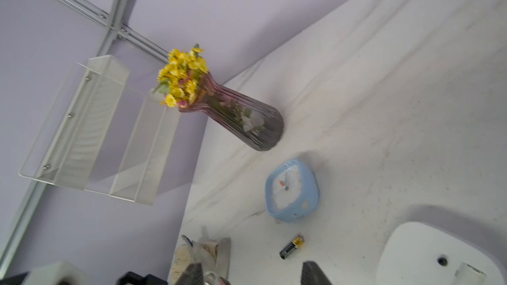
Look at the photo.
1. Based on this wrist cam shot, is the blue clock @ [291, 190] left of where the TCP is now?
no
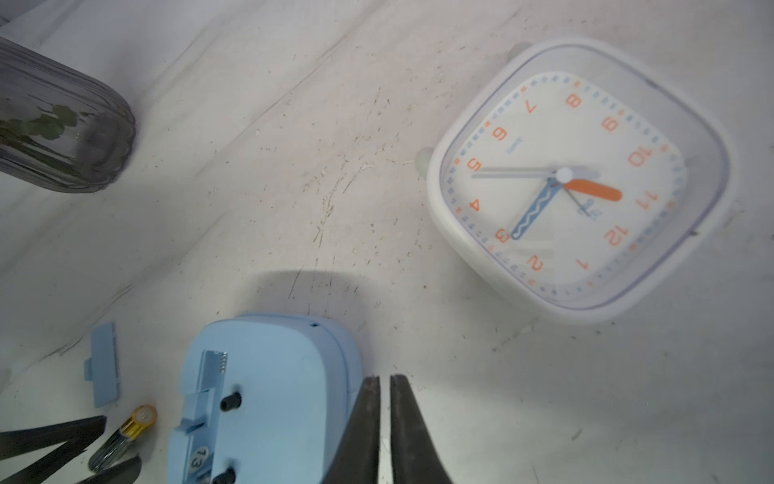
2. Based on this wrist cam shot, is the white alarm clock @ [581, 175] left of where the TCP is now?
no
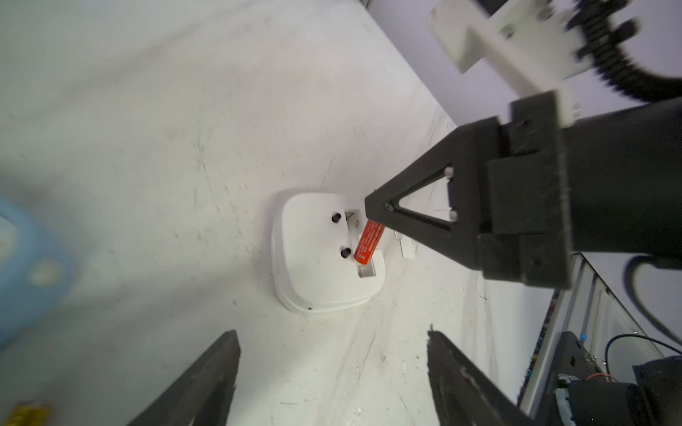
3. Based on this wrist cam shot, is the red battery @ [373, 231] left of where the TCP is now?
no
